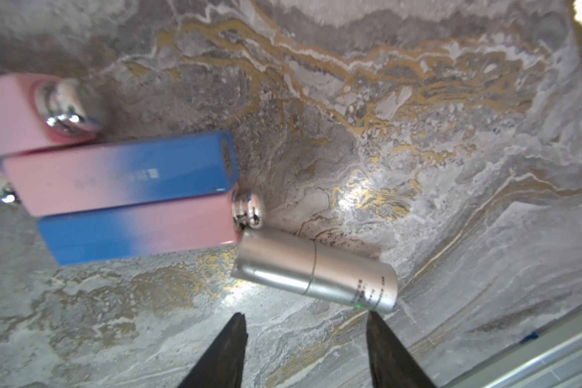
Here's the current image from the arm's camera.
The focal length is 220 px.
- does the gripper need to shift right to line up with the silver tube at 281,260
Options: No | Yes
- No
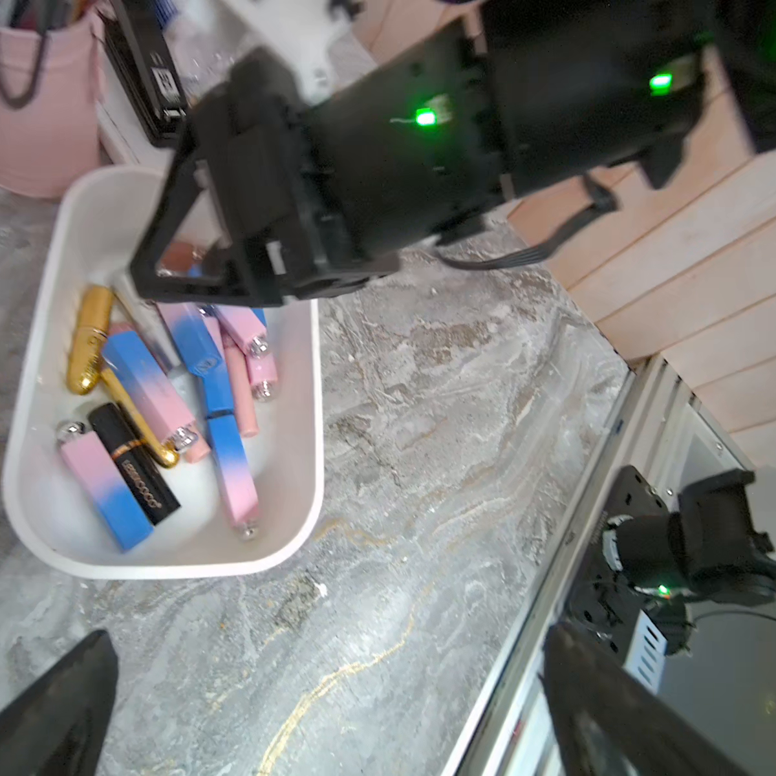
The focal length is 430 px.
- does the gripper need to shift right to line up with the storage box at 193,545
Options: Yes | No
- No
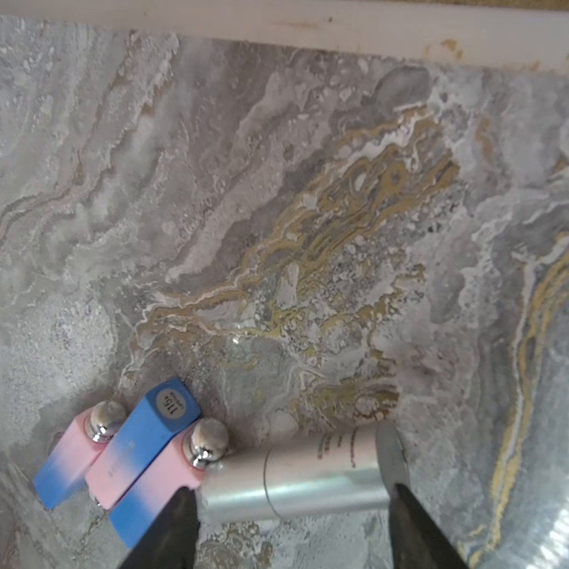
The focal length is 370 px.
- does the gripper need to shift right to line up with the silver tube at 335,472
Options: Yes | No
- Yes
